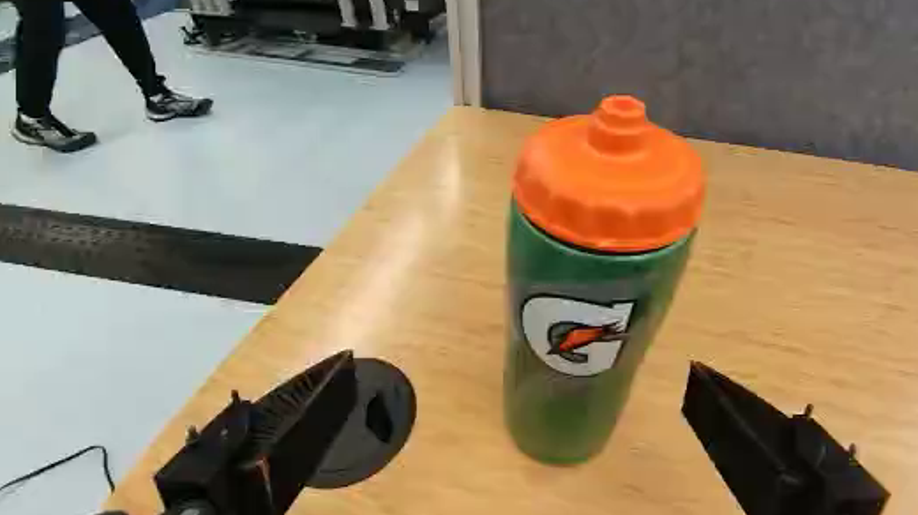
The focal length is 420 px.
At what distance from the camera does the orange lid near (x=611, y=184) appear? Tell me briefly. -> From where the picture was taken, the orange lid near (x=611, y=184) is about 13.5 centimetres away.
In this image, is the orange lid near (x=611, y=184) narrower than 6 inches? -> Yep.
